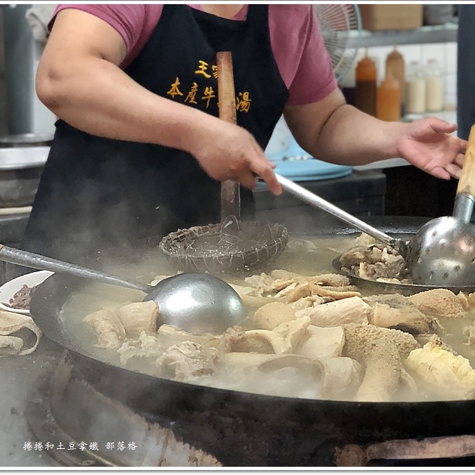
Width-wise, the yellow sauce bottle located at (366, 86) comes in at 0.07 m.
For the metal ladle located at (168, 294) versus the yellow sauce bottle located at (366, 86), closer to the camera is the metal ladle.
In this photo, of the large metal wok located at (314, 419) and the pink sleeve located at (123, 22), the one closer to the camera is the large metal wok.
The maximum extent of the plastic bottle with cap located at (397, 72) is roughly 0.23 m.
